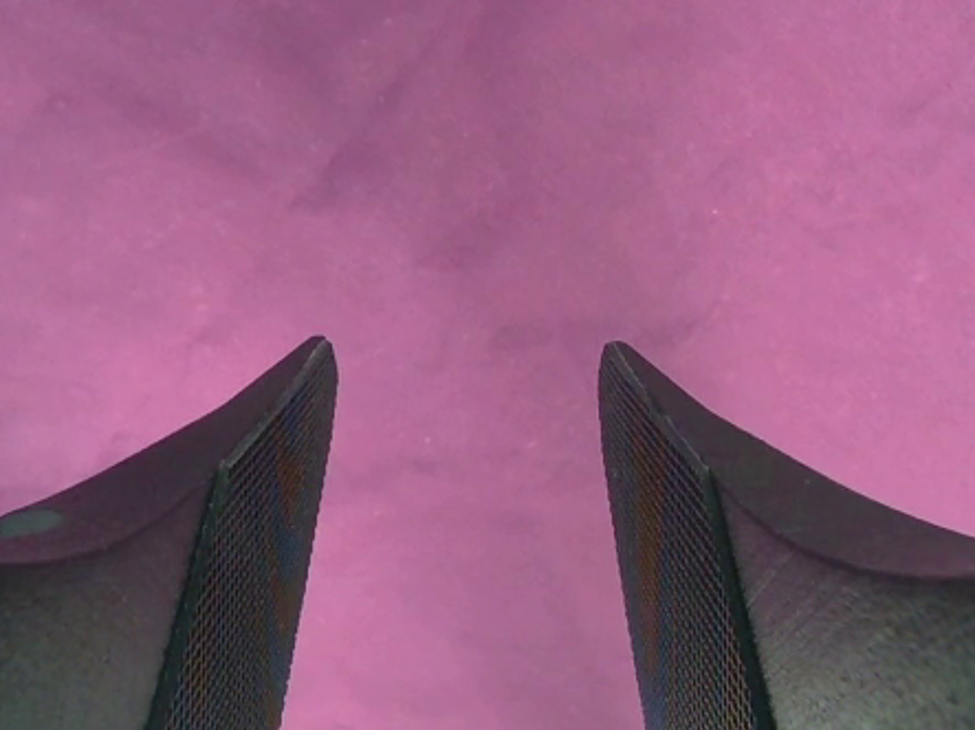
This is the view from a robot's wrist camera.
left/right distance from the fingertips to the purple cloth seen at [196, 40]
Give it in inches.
Left by 2.8 inches.
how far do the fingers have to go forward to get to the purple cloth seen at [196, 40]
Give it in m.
Roughly 0.105 metres.
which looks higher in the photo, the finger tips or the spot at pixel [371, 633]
The finger tips.
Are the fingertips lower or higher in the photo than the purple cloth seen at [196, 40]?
Lower.
